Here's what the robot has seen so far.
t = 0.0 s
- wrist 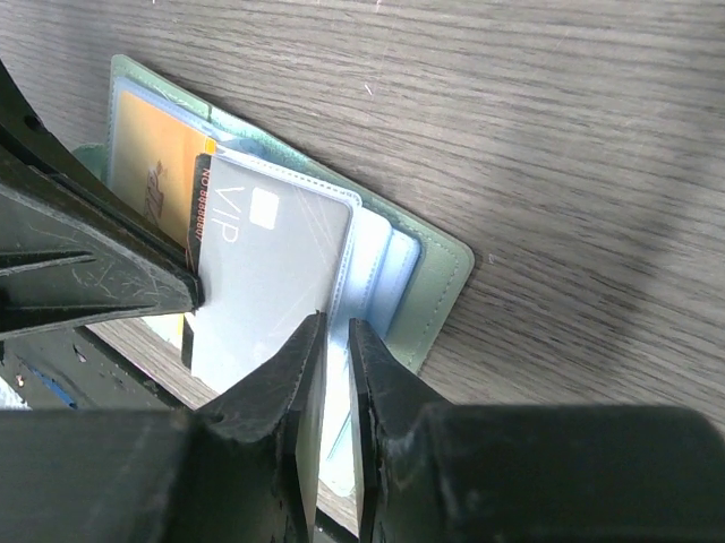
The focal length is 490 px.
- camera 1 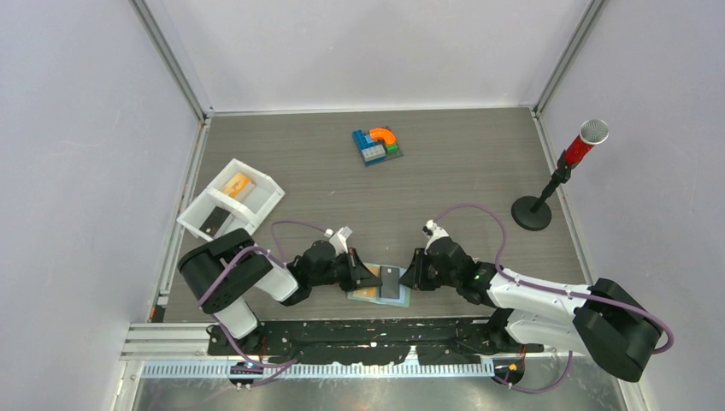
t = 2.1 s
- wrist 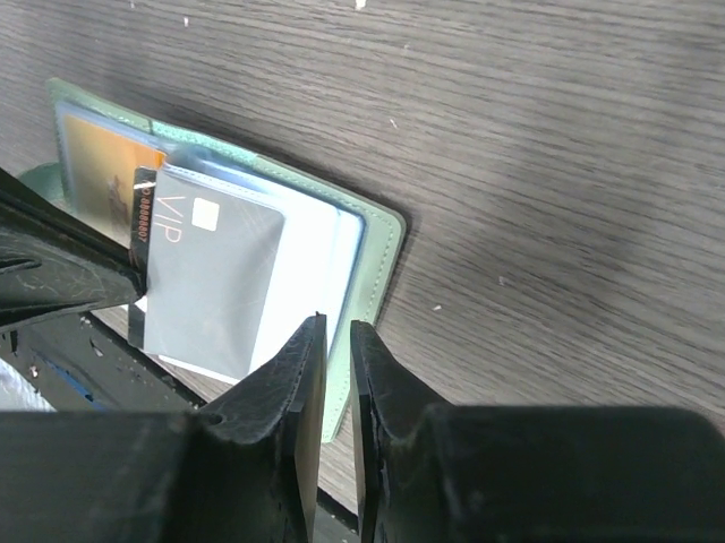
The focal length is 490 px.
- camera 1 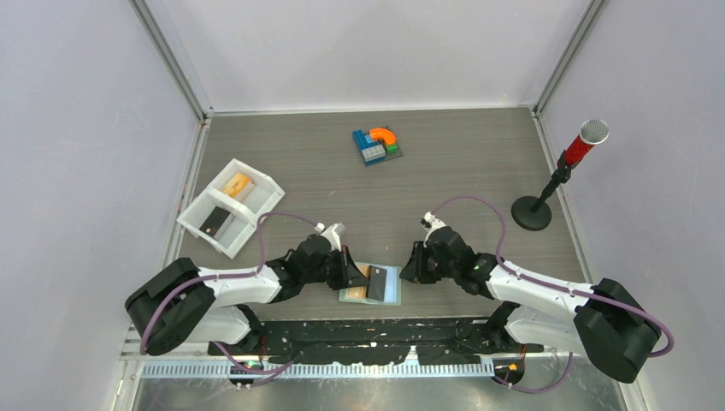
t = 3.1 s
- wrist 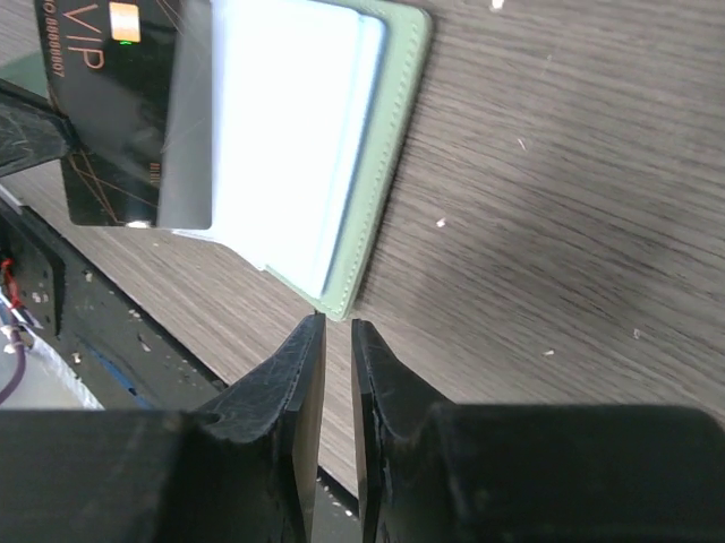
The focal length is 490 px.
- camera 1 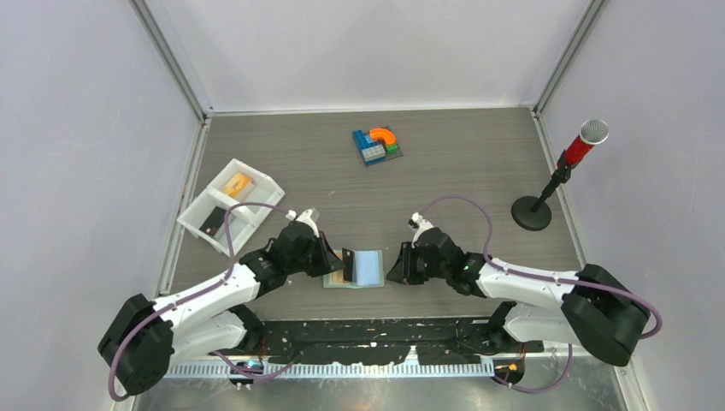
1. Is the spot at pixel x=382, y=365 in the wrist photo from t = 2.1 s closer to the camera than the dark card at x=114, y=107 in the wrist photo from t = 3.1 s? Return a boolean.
true
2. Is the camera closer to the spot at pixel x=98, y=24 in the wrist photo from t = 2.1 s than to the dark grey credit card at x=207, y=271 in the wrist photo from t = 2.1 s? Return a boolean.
false
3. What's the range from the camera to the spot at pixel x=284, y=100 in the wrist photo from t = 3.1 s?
16.3 cm
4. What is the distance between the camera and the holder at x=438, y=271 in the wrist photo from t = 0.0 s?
13.8 cm
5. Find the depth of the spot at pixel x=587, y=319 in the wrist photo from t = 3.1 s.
13.4 cm
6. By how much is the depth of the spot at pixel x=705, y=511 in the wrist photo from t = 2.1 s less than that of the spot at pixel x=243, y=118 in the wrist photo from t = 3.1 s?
14.5 cm
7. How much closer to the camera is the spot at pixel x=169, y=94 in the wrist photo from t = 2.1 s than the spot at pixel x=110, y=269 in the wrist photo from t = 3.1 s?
9.4 cm
